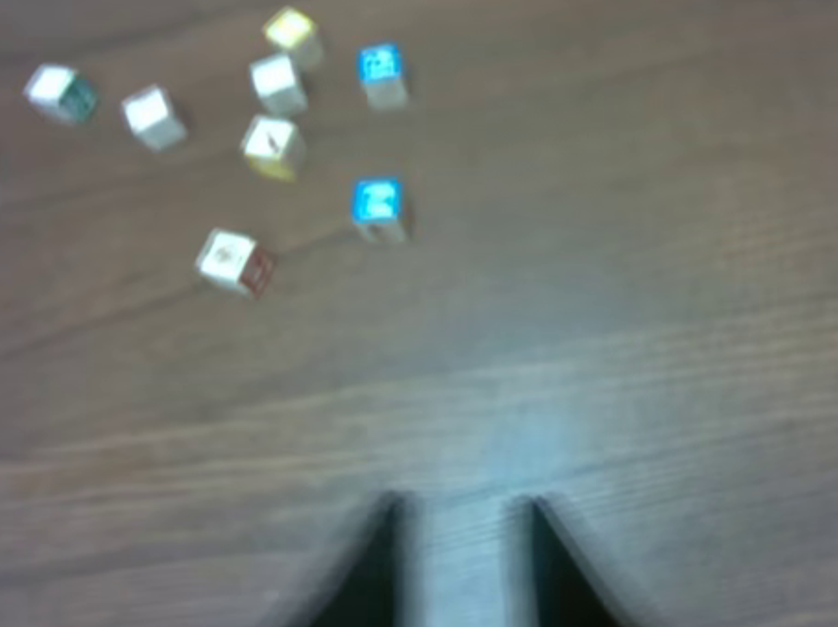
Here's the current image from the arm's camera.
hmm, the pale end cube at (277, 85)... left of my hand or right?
left

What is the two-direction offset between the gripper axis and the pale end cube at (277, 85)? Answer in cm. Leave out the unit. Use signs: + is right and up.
-15.5, 3.5

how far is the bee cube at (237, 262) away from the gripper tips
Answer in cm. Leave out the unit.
34.1

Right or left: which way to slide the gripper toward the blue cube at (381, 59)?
left

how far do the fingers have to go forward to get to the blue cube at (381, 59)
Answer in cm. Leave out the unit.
40.3

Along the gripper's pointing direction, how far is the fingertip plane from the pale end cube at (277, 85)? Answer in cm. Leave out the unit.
40.3

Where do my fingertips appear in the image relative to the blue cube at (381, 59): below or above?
below

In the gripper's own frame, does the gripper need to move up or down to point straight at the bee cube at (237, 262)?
down

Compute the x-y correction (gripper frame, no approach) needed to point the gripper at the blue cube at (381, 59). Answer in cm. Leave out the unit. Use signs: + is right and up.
-7.6, 5.3

